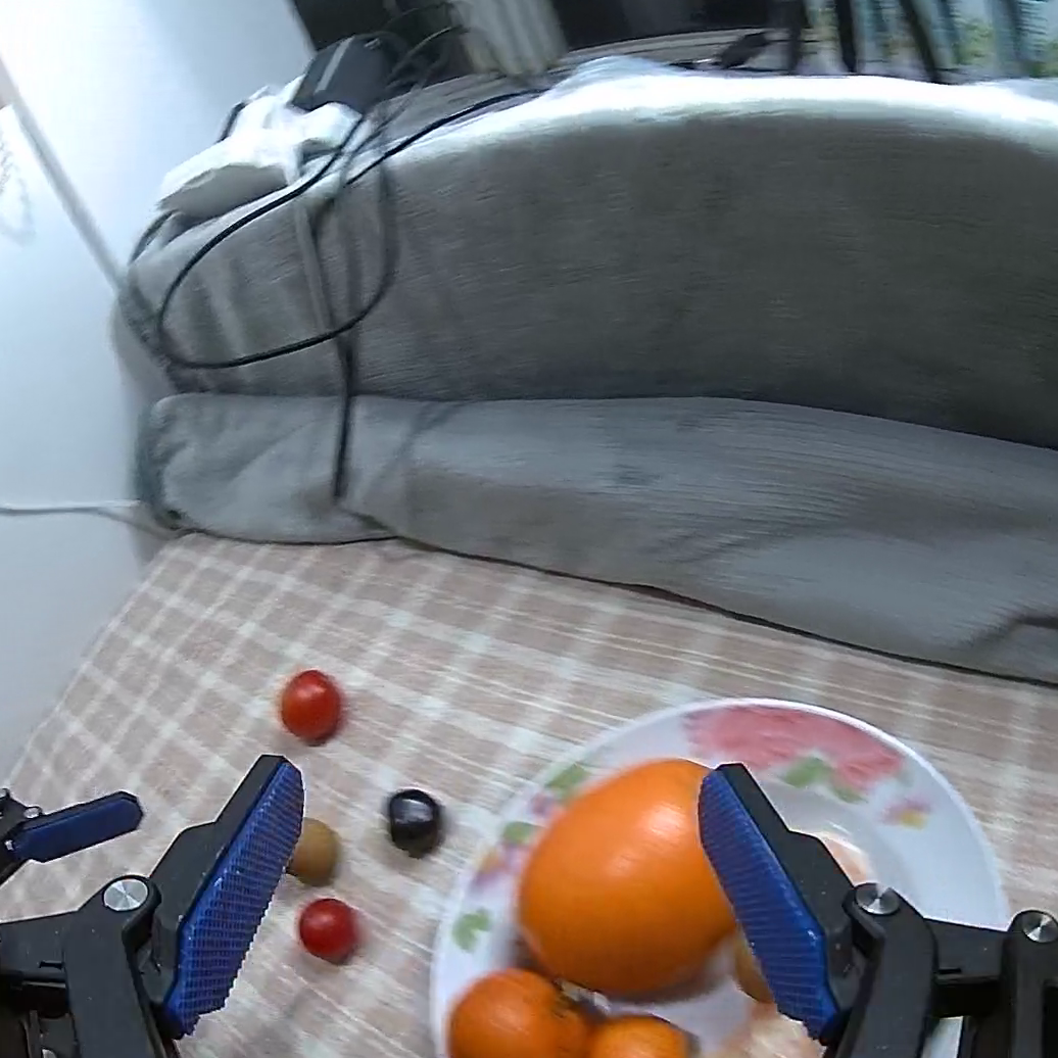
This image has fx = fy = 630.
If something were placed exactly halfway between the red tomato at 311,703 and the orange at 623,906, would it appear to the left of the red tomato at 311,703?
no

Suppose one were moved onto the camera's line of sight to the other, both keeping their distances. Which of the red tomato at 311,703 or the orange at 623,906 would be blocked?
the red tomato

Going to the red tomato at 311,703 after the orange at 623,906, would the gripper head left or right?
left

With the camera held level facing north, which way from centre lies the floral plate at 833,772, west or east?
east

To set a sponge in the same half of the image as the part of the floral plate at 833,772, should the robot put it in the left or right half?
right

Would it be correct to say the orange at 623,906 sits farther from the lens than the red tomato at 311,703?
no

